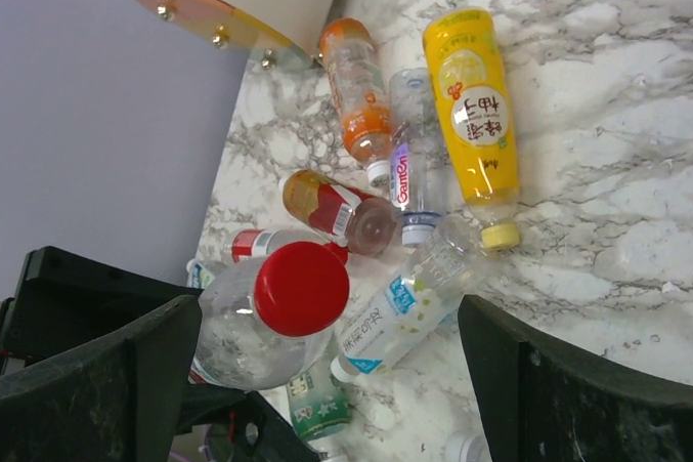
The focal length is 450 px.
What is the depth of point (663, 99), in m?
0.33
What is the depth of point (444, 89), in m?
0.40
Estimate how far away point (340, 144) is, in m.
0.59
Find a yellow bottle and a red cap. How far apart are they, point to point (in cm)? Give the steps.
Yellow bottle: at (463, 54), depth ≈ 38.7 cm
Red cap: at (303, 280), depth ≈ 15.1 cm
Offset in the image plane ≈ 21.4 cm
Depth offset = 38.7 - 15.1 = 23.6 cm
Straight-line distance = √(offset in the image plane² + depth offset²) = √(21.4² + 23.6²) = 31.9 cm
